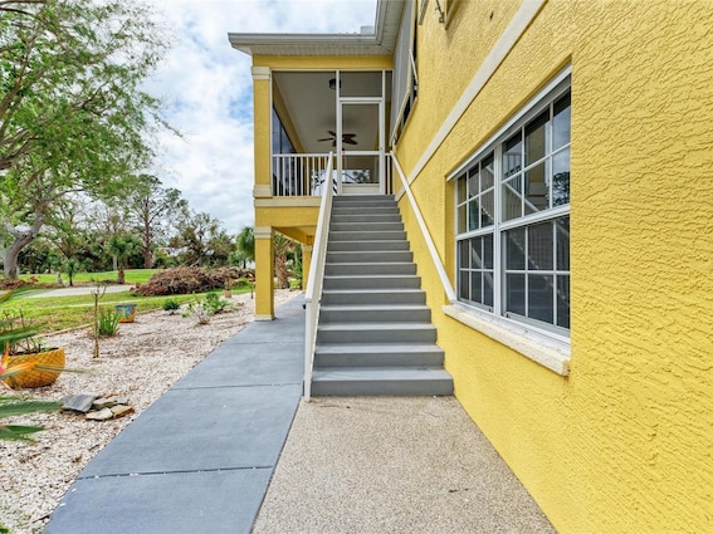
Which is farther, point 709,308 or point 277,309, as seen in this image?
point 277,309

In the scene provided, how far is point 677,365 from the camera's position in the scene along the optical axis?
123 cm

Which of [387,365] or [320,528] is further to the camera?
[387,365]

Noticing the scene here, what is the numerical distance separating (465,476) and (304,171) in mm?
8188

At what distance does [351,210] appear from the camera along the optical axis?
7136 mm

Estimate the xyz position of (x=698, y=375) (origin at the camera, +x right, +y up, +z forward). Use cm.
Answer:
(106, -34, 116)

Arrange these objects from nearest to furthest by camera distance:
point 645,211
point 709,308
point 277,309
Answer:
point 709,308
point 645,211
point 277,309

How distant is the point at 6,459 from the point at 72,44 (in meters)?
7.03

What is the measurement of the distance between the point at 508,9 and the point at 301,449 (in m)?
3.27

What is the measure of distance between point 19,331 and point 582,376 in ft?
7.92

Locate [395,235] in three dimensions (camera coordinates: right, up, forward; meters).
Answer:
(0.66, 0.53, 6.26)

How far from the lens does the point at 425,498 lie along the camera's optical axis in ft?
7.05

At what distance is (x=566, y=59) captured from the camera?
1792mm

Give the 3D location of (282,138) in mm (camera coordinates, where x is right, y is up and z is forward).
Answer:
(-1943, 3345, 9585)

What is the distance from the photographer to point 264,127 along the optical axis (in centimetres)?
778

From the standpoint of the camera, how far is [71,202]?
1367cm

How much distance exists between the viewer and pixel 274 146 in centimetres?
854

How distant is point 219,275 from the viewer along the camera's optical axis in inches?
769

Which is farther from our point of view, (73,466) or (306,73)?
(306,73)

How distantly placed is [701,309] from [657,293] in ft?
0.53

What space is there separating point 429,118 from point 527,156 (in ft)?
7.88

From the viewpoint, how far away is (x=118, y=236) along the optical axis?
23012 mm

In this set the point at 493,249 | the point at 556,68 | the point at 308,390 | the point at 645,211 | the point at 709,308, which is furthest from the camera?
the point at 308,390
